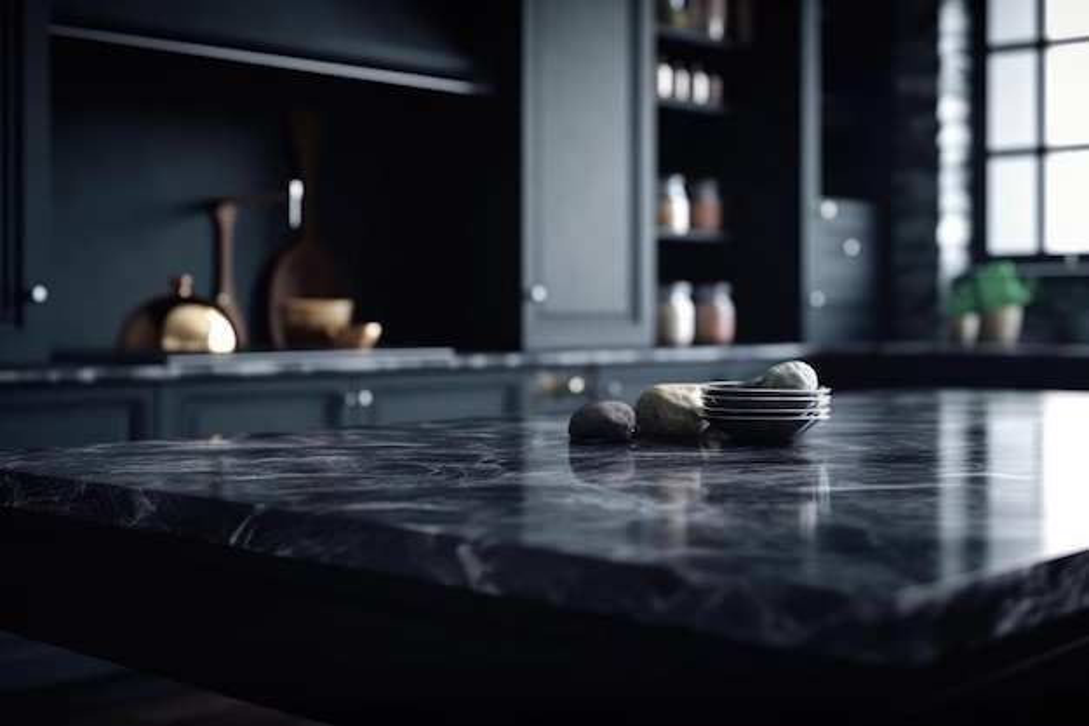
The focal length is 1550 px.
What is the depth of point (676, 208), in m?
5.699
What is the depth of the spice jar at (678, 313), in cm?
559.8
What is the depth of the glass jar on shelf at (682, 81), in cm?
583.6
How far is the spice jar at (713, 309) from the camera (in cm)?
576.6
